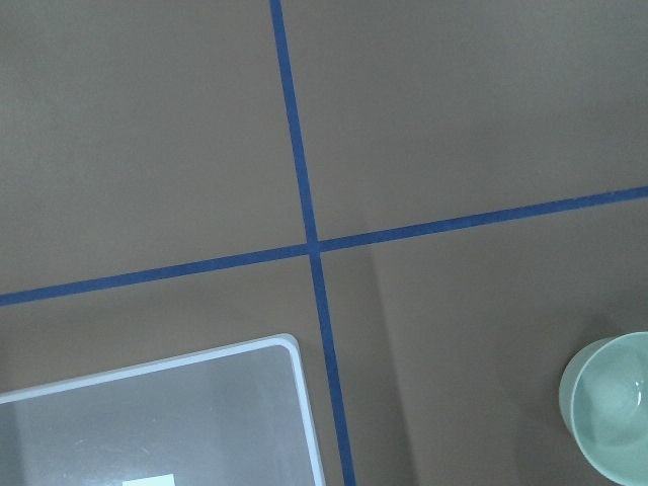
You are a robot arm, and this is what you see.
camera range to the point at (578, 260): 41 centimetres.
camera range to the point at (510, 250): 41 centimetres.
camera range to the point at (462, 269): 41 centimetres.
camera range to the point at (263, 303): 41 centimetres.
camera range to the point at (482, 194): 41 centimetres.
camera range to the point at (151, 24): 43 centimetres.
